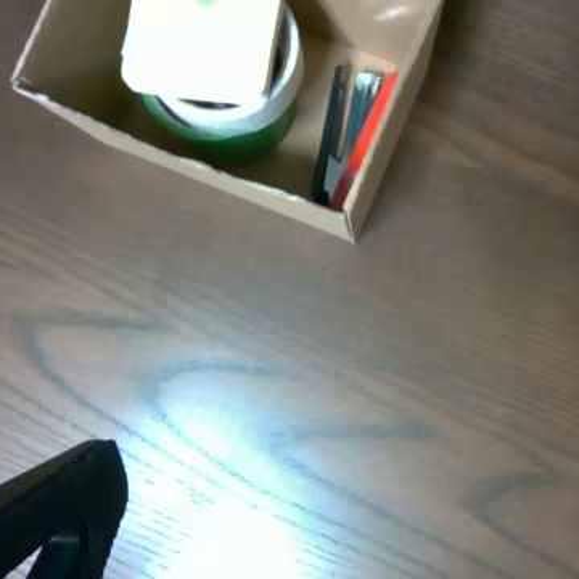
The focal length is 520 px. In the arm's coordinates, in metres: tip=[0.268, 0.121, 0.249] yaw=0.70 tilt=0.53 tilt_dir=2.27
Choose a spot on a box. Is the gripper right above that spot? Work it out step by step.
Box: at (375, 34)
Where the gripper would land: (369, 379)
Offset right in the picture: about 0.003 m
Offset up in the picture: about 0.227 m
Picture right, in the arm's axes = (cos(yaw), sin(yaw)) = (cos(0.70), sin(0.70)) = (0.765, 0.644)
Picture up, in the arm's axes = (-sin(yaw), cos(yaw)) = (-0.644, 0.765)
Move = offset right * picture right + offset up * picture up = 0.003 * (0.765, 0.644) + 0.227 * (-0.644, 0.765) = (-0.144, 0.176) m
Goal = tip + move = (0.268, 0.121) + (-0.144, 0.176) = (0.124, 0.297) m
Distance to move = sqrt((-0.144)^2 + 0.176^2) = 0.227 m
Lined up (within 0.02 m)? 0.227 >= 0.02, so no
